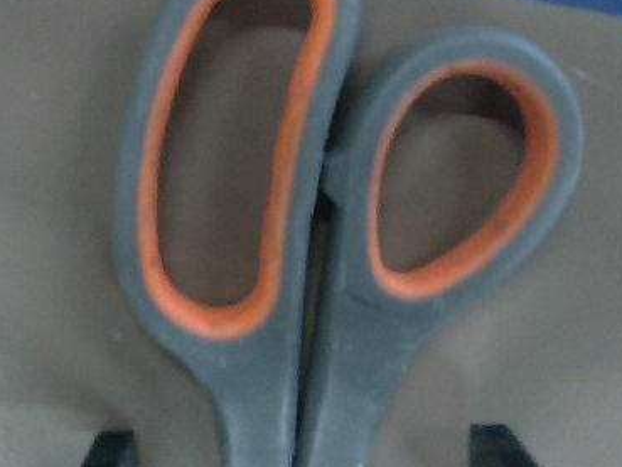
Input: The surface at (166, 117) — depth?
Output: 0.13m
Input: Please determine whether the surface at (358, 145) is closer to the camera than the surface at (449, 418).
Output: yes
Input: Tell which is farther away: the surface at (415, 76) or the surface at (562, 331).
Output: the surface at (562, 331)
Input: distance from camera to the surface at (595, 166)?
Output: 0.15m
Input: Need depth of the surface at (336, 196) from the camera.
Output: 0.14m
